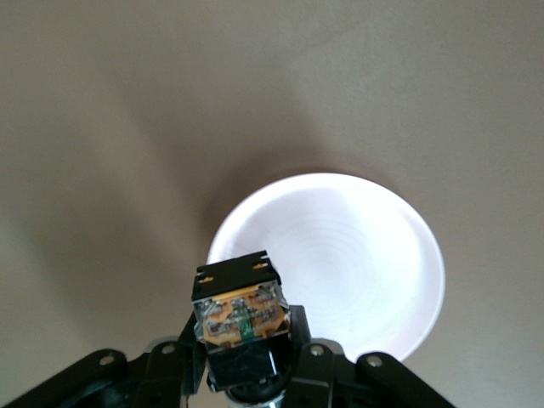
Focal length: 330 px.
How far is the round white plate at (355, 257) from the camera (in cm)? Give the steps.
Actual size ≈ 17.5 cm
Edge pixels: (252, 193), (434, 322)
Size in pixels = √((434 − 252)² + (322 − 193)²) = 223 px
Depth = focal length × actual size ÷ size in pixels = 330 × 17.5 ÷ 223 = 25.9 cm
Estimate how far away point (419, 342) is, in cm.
26.1
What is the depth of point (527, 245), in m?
0.253
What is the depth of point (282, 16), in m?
0.226
